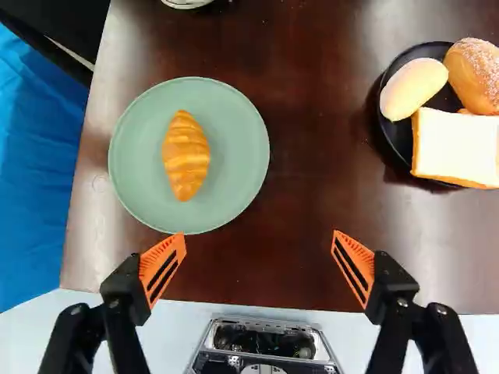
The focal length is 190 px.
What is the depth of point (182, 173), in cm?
26.9
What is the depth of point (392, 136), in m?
0.294
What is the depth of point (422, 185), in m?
0.294
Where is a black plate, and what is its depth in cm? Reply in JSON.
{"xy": [398, 132], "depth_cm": 29.5}
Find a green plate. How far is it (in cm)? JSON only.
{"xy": [232, 125], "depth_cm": 30.6}
